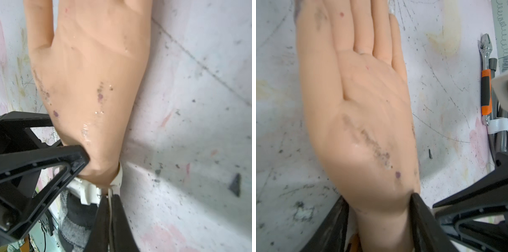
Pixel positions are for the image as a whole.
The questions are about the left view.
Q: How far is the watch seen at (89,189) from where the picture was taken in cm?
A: 10.6 cm
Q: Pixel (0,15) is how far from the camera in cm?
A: 22.9 cm
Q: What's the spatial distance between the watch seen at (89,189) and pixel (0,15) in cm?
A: 33.5 cm
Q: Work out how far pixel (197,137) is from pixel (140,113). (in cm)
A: 3.8 cm
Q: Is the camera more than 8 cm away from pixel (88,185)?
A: Yes
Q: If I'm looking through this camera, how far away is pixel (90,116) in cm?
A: 8.5 cm
